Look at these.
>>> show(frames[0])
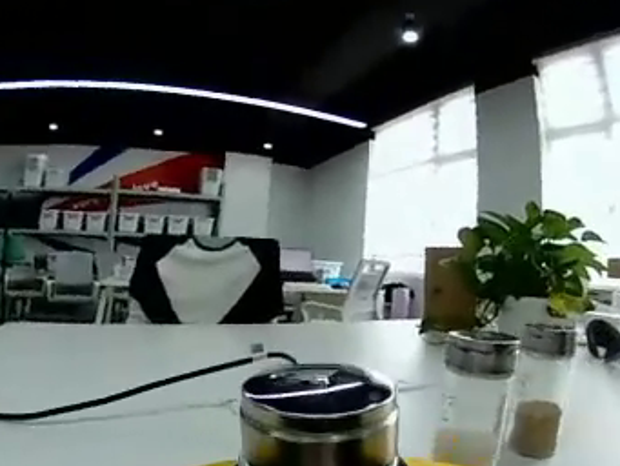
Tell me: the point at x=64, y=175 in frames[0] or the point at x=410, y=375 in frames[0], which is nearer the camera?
I'd say the point at x=410, y=375 in frames[0].
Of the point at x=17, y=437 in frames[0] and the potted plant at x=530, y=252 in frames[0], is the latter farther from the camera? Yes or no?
yes
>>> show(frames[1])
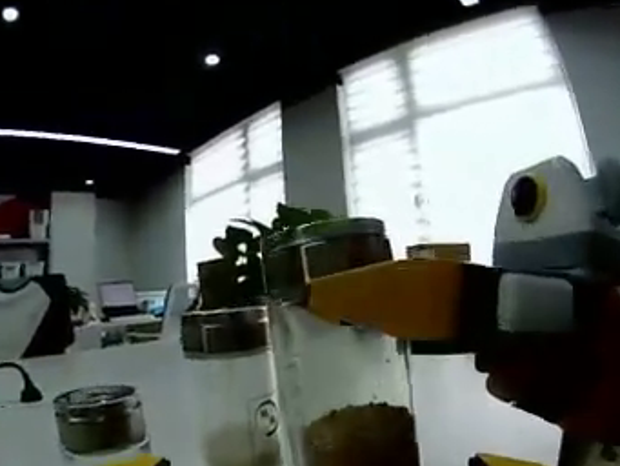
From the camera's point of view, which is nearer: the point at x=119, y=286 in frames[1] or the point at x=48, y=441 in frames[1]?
The point at x=48, y=441 in frames[1].
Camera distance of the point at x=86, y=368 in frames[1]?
I'd estimate 2.2 feet.
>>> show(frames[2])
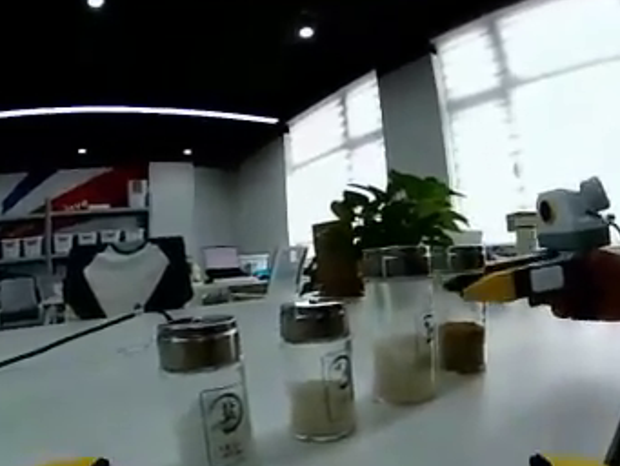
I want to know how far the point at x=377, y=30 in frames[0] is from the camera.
9.6 feet from the camera.
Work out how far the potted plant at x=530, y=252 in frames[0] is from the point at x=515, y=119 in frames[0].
Roughly 7.6 feet in a straight line.
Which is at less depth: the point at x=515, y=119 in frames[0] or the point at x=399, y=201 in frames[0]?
It looks like the point at x=515, y=119 in frames[0] is nearer.
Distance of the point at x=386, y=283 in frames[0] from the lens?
I'd estimate 12.9 feet.
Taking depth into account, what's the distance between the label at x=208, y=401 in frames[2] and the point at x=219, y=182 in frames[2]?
Estimated: 18.8 feet.
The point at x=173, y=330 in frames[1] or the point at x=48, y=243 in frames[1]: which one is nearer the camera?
That would be the point at x=173, y=330 in frames[1].
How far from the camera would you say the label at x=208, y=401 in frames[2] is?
Its depth is about 0.5 feet.
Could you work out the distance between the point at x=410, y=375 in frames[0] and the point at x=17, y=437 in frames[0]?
Around 1.8 feet.
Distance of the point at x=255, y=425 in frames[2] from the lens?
The camera is 0.8 feet from the point at x=255, y=425 in frames[2].
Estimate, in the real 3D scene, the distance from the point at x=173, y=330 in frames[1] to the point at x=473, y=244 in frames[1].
Around 6.5 feet, point to point.
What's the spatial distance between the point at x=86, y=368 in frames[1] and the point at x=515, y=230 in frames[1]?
Estimated: 2.7 feet.
